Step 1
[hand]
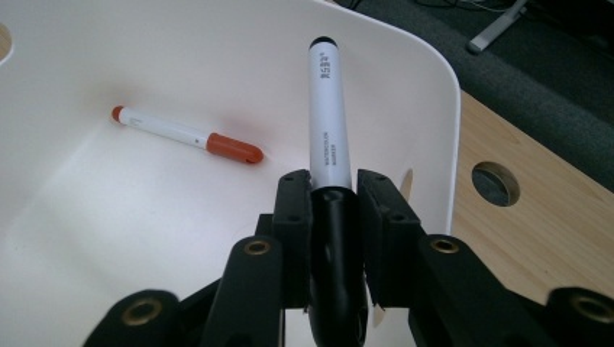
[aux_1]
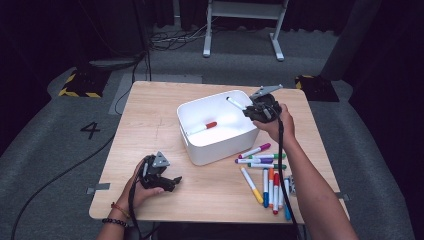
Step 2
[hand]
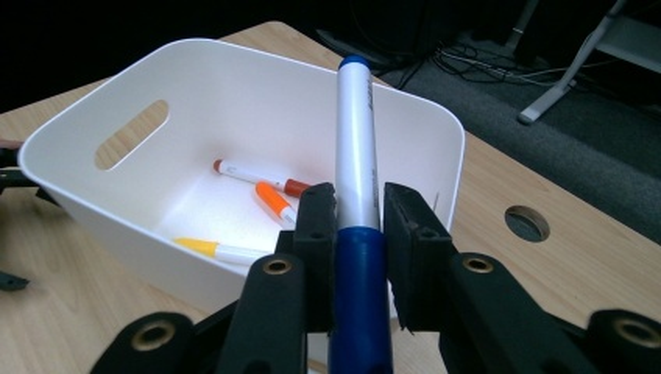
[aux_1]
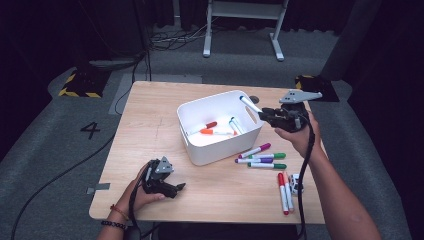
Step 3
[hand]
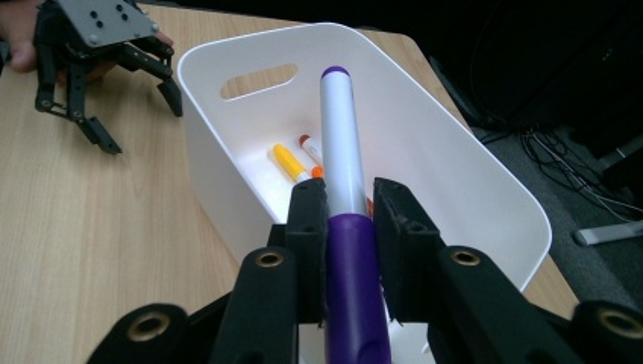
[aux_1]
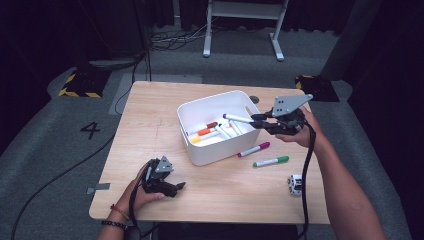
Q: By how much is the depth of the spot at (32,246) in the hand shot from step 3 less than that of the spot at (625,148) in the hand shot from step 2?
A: 123.9cm
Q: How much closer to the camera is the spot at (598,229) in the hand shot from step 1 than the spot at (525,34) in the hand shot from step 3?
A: 106.5cm
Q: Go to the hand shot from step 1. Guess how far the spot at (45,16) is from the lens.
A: around 19.7cm
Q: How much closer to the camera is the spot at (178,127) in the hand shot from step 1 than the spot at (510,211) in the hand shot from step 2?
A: 13.2cm
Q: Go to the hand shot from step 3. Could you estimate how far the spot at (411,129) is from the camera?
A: around 30.9cm
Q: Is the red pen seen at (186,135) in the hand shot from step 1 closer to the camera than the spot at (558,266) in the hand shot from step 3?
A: yes
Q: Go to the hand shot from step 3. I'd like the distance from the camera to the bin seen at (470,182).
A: around 28.5cm
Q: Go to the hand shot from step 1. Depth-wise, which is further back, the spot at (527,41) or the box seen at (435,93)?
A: the spot at (527,41)
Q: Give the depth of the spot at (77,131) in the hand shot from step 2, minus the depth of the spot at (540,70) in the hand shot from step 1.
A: -122.8cm
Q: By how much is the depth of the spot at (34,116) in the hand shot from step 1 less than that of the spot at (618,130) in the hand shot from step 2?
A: 137.1cm
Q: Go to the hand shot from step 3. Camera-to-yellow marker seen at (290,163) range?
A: around 36.0cm
